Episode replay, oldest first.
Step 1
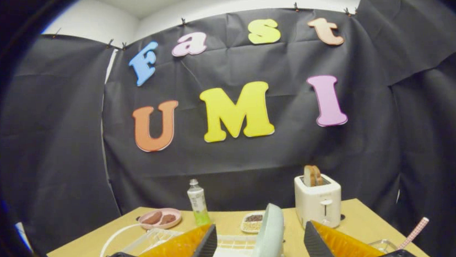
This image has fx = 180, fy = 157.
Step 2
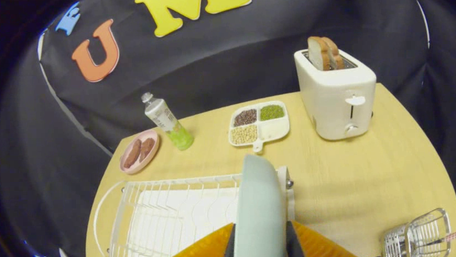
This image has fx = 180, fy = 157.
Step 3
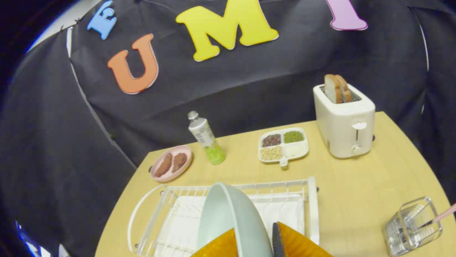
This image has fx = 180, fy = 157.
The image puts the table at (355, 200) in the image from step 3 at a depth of 12 inches.
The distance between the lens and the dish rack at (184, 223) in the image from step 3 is 16 inches.
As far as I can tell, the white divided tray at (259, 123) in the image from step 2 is 20 inches from the camera.
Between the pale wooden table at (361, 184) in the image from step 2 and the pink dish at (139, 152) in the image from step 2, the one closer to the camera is the pale wooden table.
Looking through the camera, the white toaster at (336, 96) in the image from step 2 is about 11 inches away.
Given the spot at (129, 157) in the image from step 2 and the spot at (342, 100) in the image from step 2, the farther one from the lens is the spot at (129, 157) in the image from step 2.
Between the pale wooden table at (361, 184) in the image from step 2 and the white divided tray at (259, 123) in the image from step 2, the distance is 13 inches.
